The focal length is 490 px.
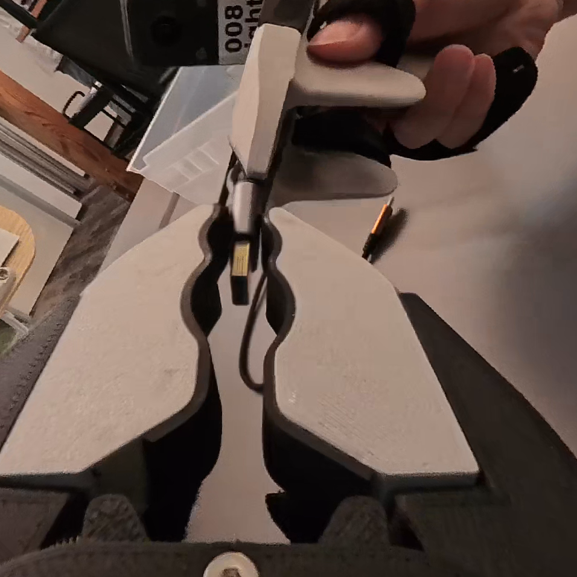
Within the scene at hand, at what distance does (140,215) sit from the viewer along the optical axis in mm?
704

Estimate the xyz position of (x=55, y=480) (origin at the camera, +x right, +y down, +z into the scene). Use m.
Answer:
(-0.031, 0.025, 0.064)

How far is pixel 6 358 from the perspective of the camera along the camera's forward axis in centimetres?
7.9

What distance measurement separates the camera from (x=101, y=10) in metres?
1.01

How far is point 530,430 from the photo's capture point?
0.245 feet

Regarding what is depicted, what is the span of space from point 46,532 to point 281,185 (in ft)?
0.46

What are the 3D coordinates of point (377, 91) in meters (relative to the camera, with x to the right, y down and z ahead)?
(0.027, -0.064, 0.152)

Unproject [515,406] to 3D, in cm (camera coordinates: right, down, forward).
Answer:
(3.3, 1.7, 7.8)

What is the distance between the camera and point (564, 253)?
233mm

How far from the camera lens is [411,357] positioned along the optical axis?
0.278ft

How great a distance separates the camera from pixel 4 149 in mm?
4309

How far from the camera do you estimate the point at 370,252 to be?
31.7 centimetres

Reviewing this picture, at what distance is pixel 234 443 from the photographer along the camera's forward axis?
323 millimetres
